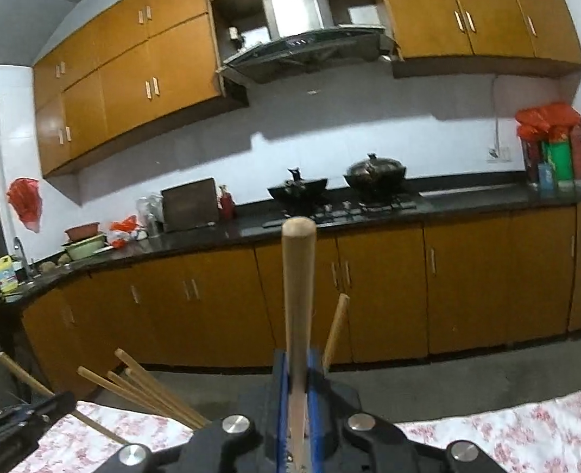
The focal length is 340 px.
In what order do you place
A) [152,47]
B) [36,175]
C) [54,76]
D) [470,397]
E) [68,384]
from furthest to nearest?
[36,175], [54,76], [152,47], [68,384], [470,397]

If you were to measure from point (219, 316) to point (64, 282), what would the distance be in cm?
97.8

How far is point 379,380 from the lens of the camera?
1459 mm

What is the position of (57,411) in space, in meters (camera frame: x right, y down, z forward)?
(-0.177, 0.123, 0.179)

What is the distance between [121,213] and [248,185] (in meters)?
1.08

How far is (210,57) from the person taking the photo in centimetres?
157.0

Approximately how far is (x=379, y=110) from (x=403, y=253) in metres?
0.91

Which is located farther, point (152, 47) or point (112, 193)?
point (112, 193)

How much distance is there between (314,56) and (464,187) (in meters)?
1.11

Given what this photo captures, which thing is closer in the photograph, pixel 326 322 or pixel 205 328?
pixel 326 322

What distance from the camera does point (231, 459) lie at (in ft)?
0.20

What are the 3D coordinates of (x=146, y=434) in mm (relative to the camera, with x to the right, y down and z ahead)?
(-262, 345, 481)

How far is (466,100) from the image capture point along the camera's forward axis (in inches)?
65.27

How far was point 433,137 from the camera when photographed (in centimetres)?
175.8

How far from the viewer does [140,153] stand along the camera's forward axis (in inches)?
86.96

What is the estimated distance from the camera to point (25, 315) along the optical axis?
1304 millimetres

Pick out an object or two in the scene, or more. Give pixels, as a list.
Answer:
- chopstick [296, 292]

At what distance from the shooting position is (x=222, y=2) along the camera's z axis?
1.57 metres
